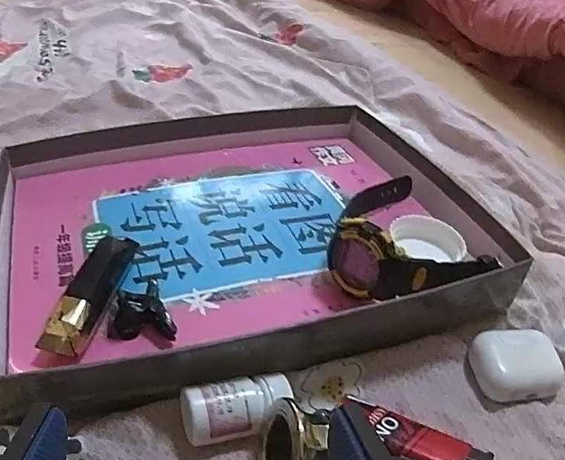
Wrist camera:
The distance of the brass fitting at (290, 451) from the black clip at (140, 317) is about 10.1 cm.
The red lighter at (426, 443) is at a depth of 19.8 cm.
Measured from the camera, the white pill bottle at (235, 407) is 19.4 cm away.
In the comparison between the spot at (500, 52) and the black clip at (140, 317), the closer to the camera is the black clip at (140, 317).
Taking depth into account, the white earbud case at (514, 363) and the black-and-yellow watch at (370, 259) are 9.9 cm apart.
Of the white cap at (430, 239) and the shallow grey box at (250, 367), the one sitting further away is the white cap.
Measured in 3D, the distance from the shallow grey box at (250, 367) to the white pill bottle at (235, 407) is 2.3 cm.
From the lens, the white earbud case at (514, 363) is about 24.0 cm away.
